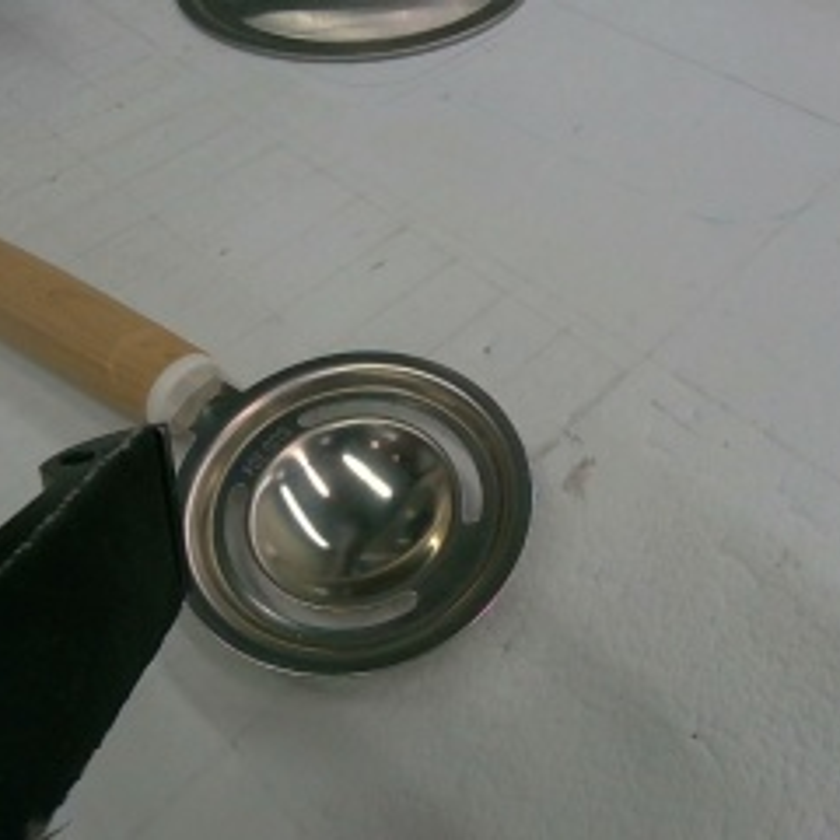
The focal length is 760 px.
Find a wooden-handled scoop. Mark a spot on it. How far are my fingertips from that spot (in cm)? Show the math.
Where the fingertips would meet: at (517, 463), depth ≈ 11.2 cm
Wooden-handled scoop: at (131, 362), depth ≈ 16.5 cm
Forward = object depth − fingertip depth = 16.5 − 11.2 = 5.3 cm
Right of the fingertips ≈ -8.0 cm
Down from the fingertips ≈ -1.9 cm
Straight-line distance = √(forward² + right² + down²) = √(5.3² + (-8.0)² + (-1.9)²) = 9.8 cm
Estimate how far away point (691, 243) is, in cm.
20.7
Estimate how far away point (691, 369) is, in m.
0.180
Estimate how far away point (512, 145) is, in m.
0.235
